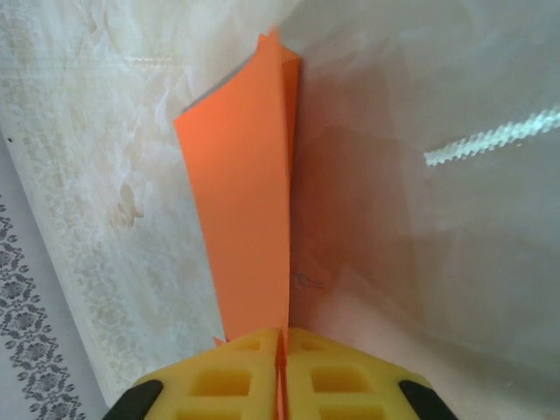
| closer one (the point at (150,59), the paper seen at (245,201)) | The paper seen at (245,201). |
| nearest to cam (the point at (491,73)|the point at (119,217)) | The point at (491,73). |
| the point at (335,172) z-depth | 3.8 inches. |
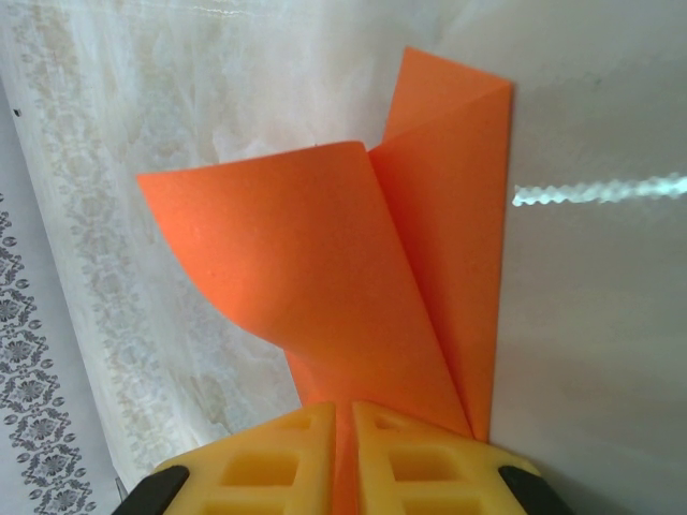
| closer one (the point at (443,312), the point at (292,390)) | The point at (443,312). |
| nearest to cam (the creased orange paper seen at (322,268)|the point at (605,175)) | The point at (605,175). |
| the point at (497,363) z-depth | 2.5 inches. |
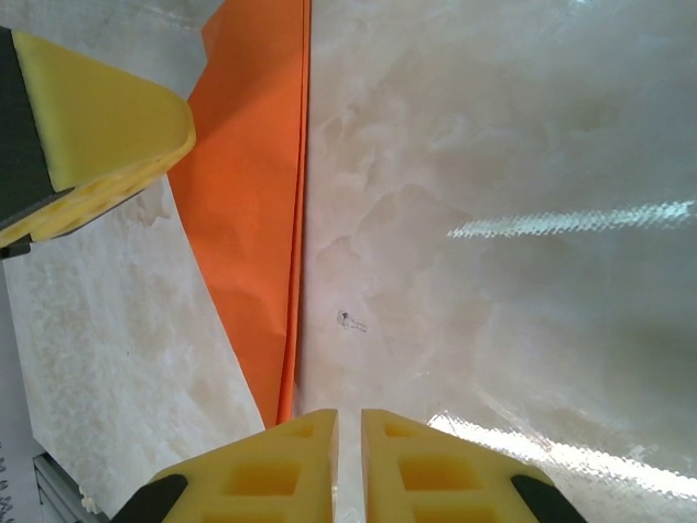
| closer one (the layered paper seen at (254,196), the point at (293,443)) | The point at (293,443). |
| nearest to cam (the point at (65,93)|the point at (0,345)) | The point at (65,93). |
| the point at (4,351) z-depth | 23.6 inches. |
